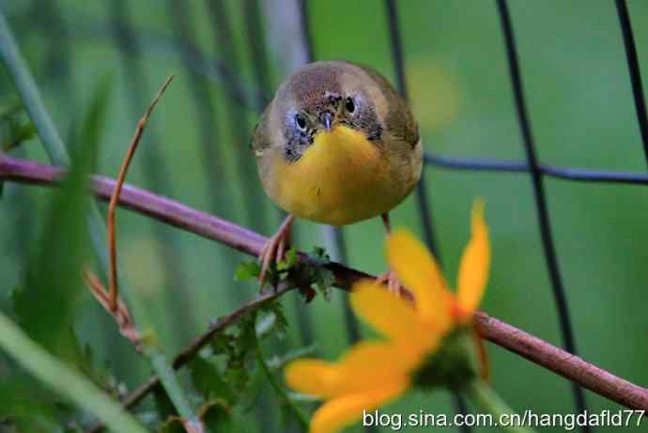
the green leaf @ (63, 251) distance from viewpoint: 39.9 centimeters
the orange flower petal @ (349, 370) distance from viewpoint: 37.6 centimeters
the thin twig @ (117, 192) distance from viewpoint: 50.4 centimeters
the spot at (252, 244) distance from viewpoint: 59.9 centimeters
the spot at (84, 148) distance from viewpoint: 39.4 centimeters
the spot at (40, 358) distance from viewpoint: 40.6 centimeters
